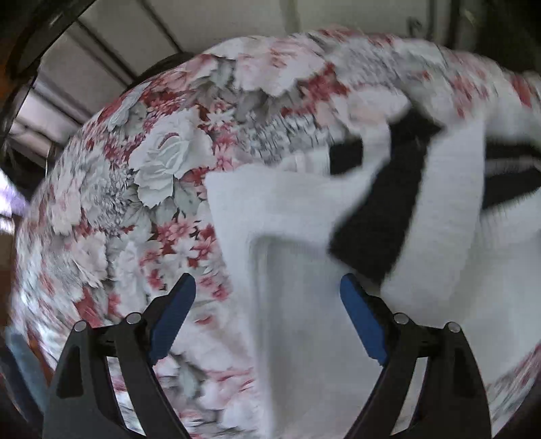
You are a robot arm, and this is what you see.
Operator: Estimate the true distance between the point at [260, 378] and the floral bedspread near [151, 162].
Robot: I get 21.8 centimetres.
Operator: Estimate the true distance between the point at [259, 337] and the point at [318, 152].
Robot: I get 14.0 centimetres.
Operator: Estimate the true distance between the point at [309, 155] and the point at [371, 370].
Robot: I get 16.7 centimetres.
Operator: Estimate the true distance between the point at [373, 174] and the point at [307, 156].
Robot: I get 5.0 centimetres.
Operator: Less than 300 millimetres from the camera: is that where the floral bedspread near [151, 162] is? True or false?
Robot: true
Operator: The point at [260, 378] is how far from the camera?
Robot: Close to 12.6 centimetres.
